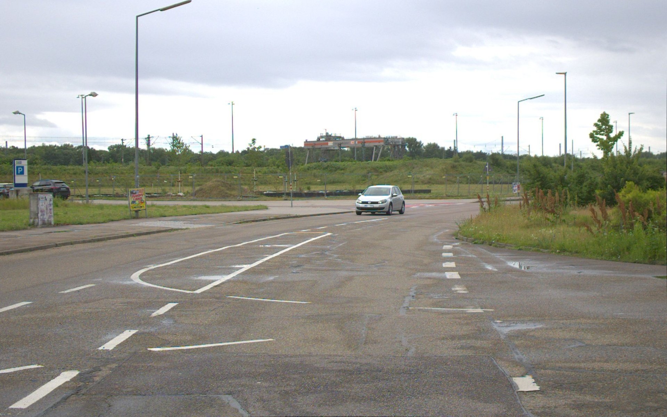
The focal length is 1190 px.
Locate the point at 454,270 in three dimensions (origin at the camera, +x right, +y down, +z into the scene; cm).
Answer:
(232, 124, 2248)

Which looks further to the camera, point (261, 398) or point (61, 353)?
point (61, 353)

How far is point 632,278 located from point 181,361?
1217 cm

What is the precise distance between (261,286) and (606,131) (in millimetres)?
54453

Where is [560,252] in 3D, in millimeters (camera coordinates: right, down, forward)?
(5377, 1130, 27925)

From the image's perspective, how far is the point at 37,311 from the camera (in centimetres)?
1478

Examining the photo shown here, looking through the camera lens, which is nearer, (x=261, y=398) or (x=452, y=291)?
(x=261, y=398)

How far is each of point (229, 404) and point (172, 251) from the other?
18428 mm

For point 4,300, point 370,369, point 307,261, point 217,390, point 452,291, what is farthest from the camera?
point 307,261

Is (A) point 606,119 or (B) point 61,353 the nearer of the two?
(B) point 61,353

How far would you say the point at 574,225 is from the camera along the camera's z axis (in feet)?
113

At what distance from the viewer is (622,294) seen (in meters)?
17.6

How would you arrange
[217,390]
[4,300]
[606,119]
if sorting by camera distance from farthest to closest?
[606,119] → [4,300] → [217,390]

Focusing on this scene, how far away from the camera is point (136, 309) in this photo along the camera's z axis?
15.2 m

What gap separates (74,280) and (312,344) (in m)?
8.61

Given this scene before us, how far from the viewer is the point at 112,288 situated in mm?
18331

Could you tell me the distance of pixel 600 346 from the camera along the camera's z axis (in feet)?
38.8

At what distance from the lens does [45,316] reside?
14.2 m

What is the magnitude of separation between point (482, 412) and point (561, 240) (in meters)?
21.4

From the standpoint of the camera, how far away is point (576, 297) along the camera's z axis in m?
17.2

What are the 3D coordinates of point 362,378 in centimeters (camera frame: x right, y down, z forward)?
(26, 143, 983)

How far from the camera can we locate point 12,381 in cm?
961

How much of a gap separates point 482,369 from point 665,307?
20.3 feet
